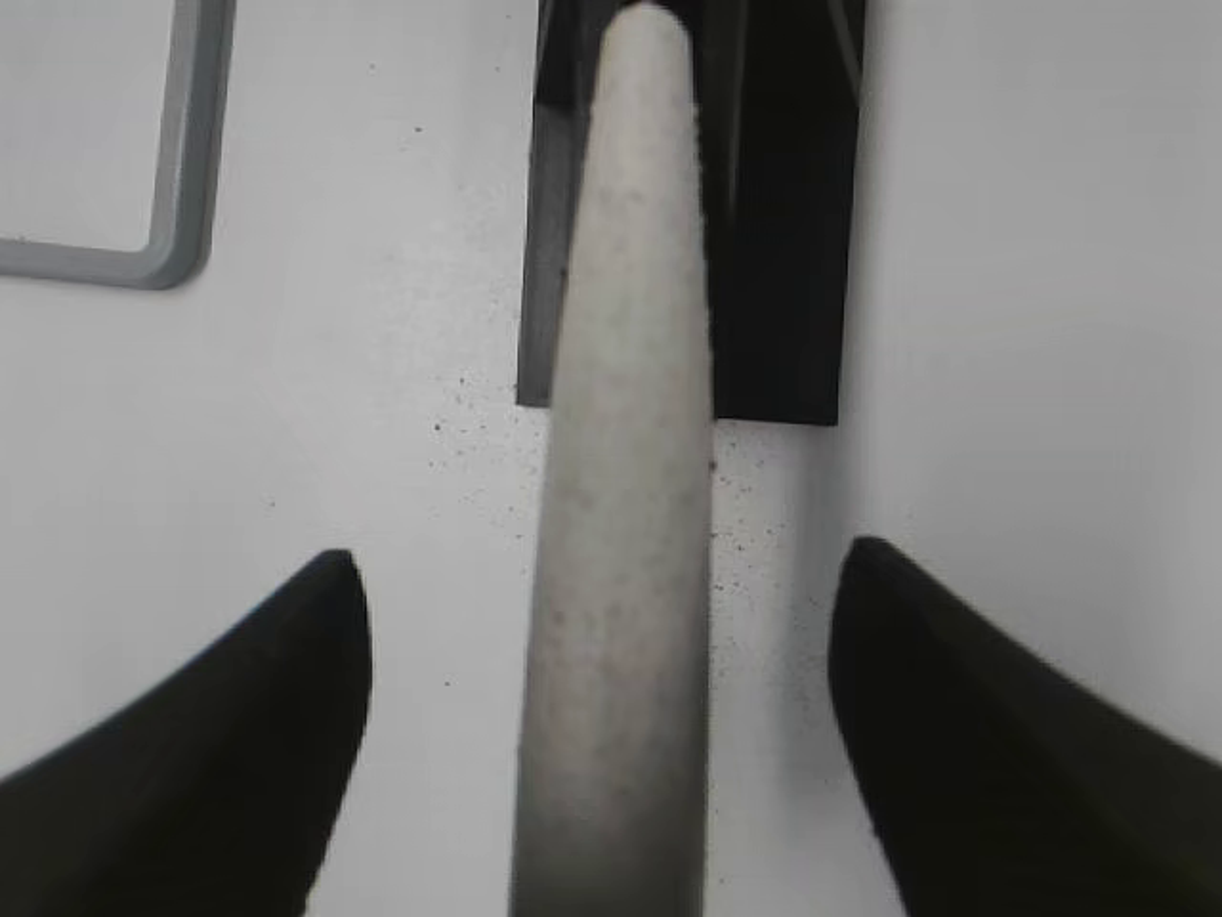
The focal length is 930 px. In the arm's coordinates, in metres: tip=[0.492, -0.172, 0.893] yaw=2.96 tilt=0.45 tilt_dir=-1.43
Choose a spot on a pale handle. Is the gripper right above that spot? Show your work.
Pale handle: at (621, 497)
Going straight down, the gripper lands at: (605, 619)
Offset right in the picture ≈ 0.007 m
Offset up in the picture ≈ 0.020 m
Picture right, in the arm's axes = (cos(yaw), sin(yaw)) = (cos(2.96), sin(2.96)) = (-0.984, 0.181)
Picture up, in the arm's axes = (-sin(yaw), cos(yaw)) = (-0.181, -0.984)
Move = offset right * picture right + offset up * picture up = 0.007 * (-0.984, 0.181) + 0.020 * (-0.181, -0.984) = (-0.011, -0.018) m
Target = tip + move = (0.492, -0.172) + (-0.011, -0.018) = (0.481, -0.190) m
Distance to move = sqrt((-0.011)^2 + (-0.018)^2) = 0.021 m
Lined up (within 0.02 m)? 0.021 >= 0.02, so no
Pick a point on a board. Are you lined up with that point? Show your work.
Board: at (174, 237)
Going straight down, the gripper lands at: (605, 619)
Offset right in the picture ≈ -0.123 m
Offset up in the picture ≈ 0.073 m
Picture right, in the arm's axes = (cos(yaw), sin(yaw)) = (cos(2.96), sin(2.96)) = (-0.984, 0.181)
Picture up, in the arm's axes = (-sin(yaw), cos(yaw)) = (-0.181, -0.984)
Move = offset right * picture right + offset up * picture up = -0.123 * (-0.984, 0.181) + 0.073 * (-0.181, -0.984) = (0.108, -0.094) m
Target = tip + move = (0.492, -0.172) + (0.108, -0.094) = (0.600, -0.266) m
Distance to move = sqrt(0.108^2 + (-0.094)^2) = 0.143 m
Lined up (within 0.02 m)? 0.143 >= 0.02, so no
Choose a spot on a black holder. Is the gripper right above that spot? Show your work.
Black holder: at (774, 213)
Going straight down, the gripper lands at: (605, 619)
Offset right in the picture ≈ 0.027 m
Offset up in the picture ≈ 0.075 m
Picture right, in the arm's axes = (cos(yaw), sin(yaw)) = (cos(2.96), sin(2.96)) = (-0.984, 0.181)
Picture up, in the arm's axes = (-sin(yaw), cos(yaw)) = (-0.181, -0.984)
Move = offset right * picture right + offset up * picture up = 0.027 * (-0.984, 0.181) + 0.075 * (-0.181, -0.984) = (-0.040, -0.069) m
Target = tip + move = (0.492, -0.172) + (-0.040, -0.069) = (0.452, -0.241) m
Distance to move = sqrt((-0.040)^2 + (-0.069)^2) = 0.080 m
Lined up (within 0.02 m)? 0.080 >= 0.02, so no
